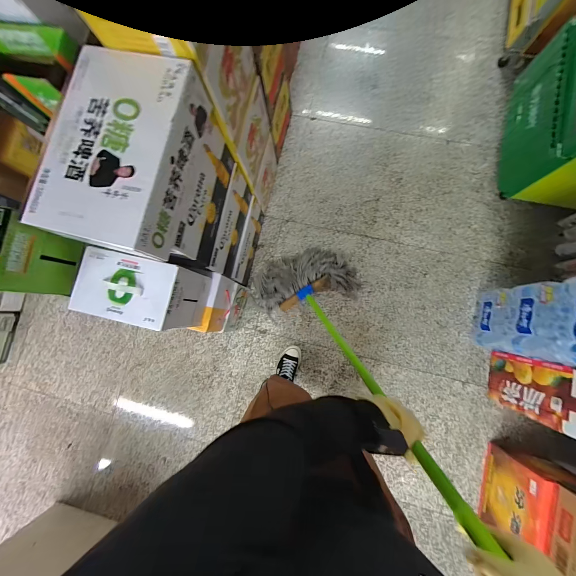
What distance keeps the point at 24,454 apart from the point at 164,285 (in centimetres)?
139.0

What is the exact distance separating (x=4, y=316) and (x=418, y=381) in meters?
2.02

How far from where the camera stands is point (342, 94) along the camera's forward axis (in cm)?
146.0

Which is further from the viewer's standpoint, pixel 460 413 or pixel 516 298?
pixel 460 413

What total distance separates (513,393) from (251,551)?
1.29 m

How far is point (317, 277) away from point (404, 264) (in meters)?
0.43

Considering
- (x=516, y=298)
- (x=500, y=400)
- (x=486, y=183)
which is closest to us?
(x=516, y=298)

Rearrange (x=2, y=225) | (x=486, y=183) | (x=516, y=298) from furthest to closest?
(x=486, y=183), (x=516, y=298), (x=2, y=225)

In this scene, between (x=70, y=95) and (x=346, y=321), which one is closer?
(x=70, y=95)

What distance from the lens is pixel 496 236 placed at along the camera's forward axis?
1.32 metres

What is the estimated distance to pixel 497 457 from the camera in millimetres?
1147

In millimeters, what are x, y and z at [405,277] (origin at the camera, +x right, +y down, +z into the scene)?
(576, -52, 1315)

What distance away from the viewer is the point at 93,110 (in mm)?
569

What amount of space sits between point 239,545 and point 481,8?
7.745ft

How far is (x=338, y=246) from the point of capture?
135.8 cm

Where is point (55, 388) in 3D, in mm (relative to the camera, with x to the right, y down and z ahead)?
(-1162, 501, 1345)

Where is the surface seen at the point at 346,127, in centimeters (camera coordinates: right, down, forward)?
(31.2, -85.6, 143.6)

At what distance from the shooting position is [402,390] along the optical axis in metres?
1.26

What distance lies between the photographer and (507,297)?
1.07 meters

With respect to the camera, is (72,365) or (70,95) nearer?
(70,95)

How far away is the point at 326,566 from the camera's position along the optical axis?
0.859 feet

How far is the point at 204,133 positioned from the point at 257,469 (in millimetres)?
723

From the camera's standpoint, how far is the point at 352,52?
1450 millimetres
